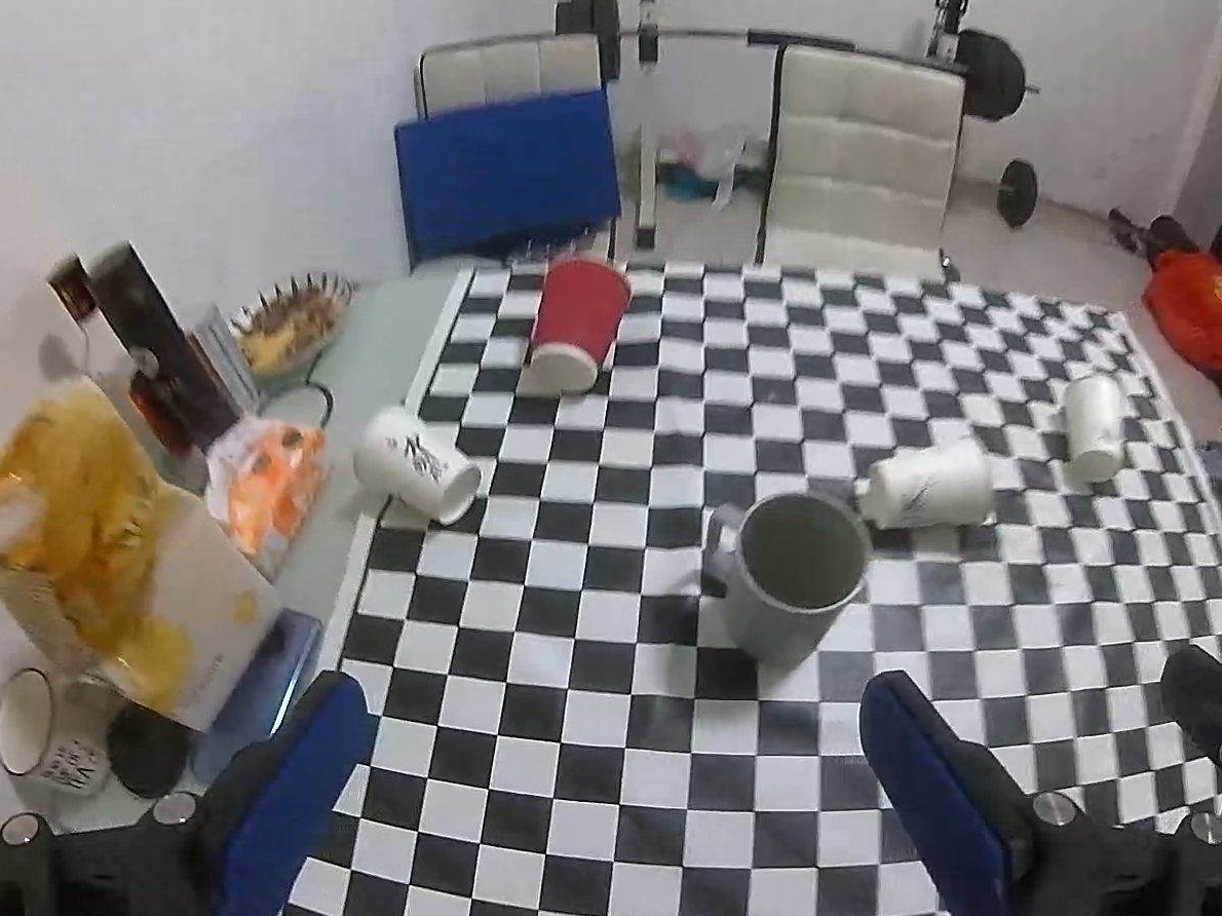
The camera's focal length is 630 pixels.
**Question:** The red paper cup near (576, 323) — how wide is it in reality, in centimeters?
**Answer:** 7.7 cm

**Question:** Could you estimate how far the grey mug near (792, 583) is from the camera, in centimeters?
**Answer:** 42.2 cm

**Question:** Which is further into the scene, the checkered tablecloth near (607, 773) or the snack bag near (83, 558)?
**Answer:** the checkered tablecloth

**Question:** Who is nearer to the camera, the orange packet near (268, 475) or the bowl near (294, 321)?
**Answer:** the orange packet

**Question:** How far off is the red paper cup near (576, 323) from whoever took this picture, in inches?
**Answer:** 21.9 in

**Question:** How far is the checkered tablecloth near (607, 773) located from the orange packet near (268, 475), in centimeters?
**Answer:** 37.0 cm

